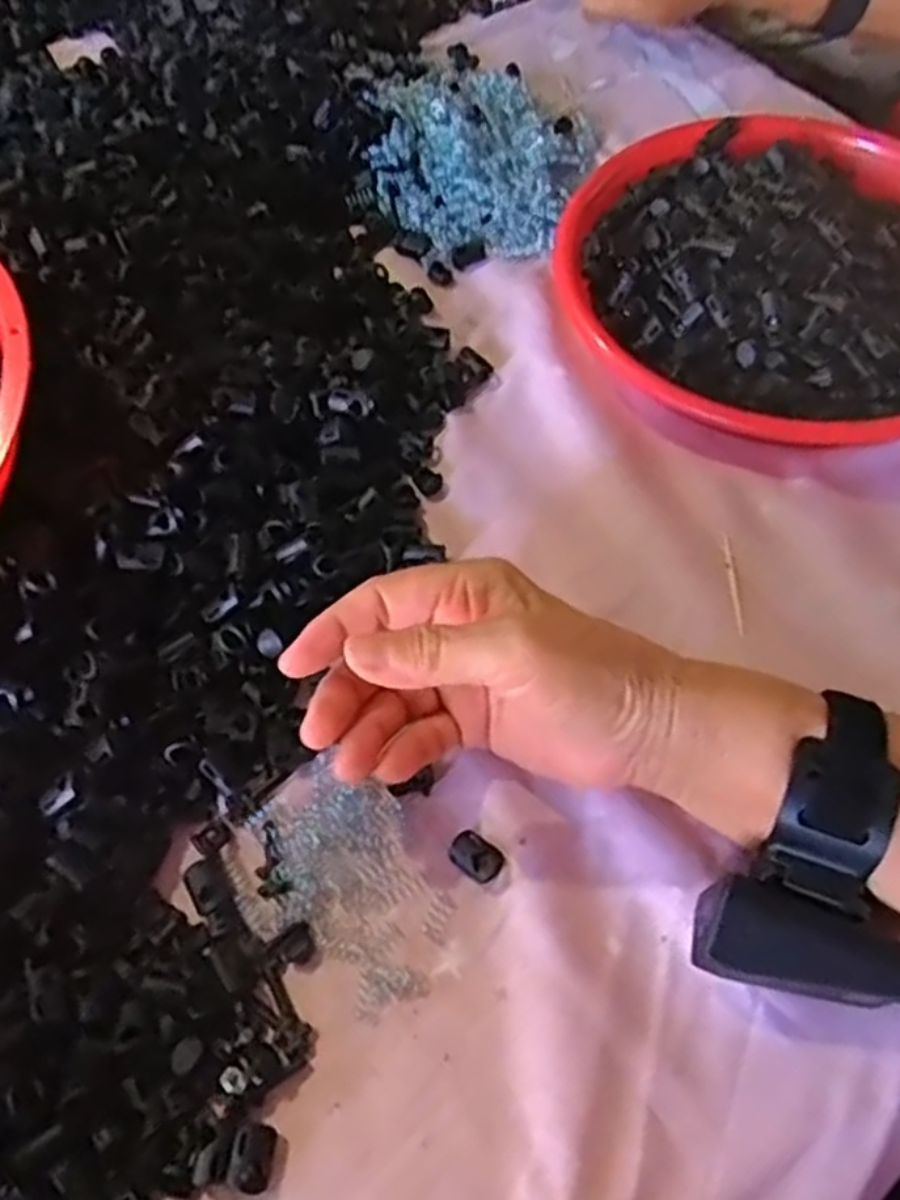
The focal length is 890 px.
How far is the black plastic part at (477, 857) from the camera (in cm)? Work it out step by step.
Opposite edges: (451, 841), (500, 875)
Real span ≈ 2.3 cm
Span in pixels = √((500 - 451)² + (875 - 841)²) = 60 px
Distance = focal length · real span / span in pixels = 890 · 2.3 / 60 = 34.1 cm
